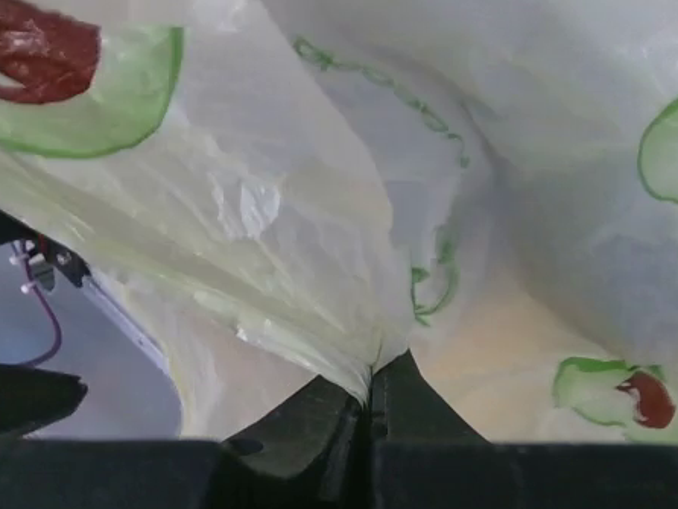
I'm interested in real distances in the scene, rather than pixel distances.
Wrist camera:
The distance of point (180, 172) from point (537, 132) is about 11.3 centimeters.
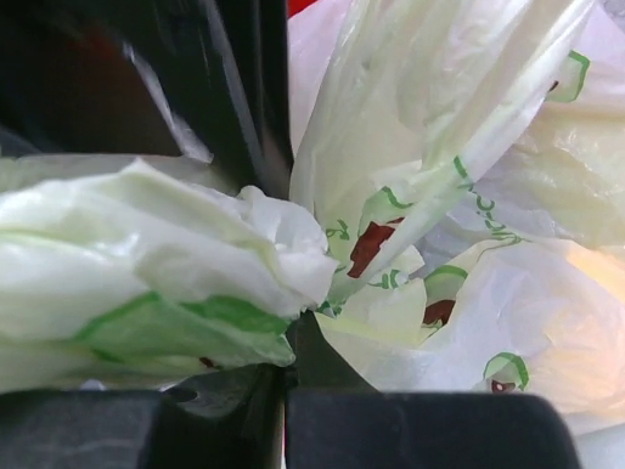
The distance of point (549, 55) from point (472, 382) is about 11.0 centimeters.
